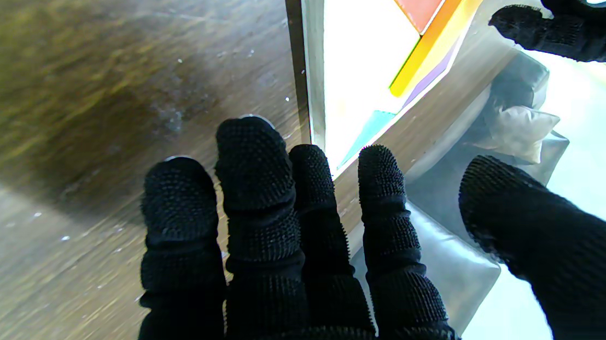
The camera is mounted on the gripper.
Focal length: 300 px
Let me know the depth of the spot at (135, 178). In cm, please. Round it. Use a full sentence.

The camera is separated from the spot at (135, 178) by 10 cm.

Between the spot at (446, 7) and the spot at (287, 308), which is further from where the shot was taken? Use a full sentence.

Of the spot at (287, 308) and the spot at (446, 7), the camera is farther from the spot at (446, 7).

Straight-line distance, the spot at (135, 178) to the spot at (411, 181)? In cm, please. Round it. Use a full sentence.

The direct distance between the spot at (135, 178) and the spot at (411, 181) works out to 51 cm.

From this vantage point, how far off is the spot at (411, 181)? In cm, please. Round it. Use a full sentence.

In this image, the depth of the spot at (411, 181) is roughly 54 cm.

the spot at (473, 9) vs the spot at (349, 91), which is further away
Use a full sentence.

Of the spot at (473, 9) and the spot at (349, 91), the camera is farther from the spot at (473, 9).

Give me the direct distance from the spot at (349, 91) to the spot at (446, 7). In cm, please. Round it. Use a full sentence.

A string stretched from the spot at (349, 91) to the spot at (446, 7) would measure 9 cm.

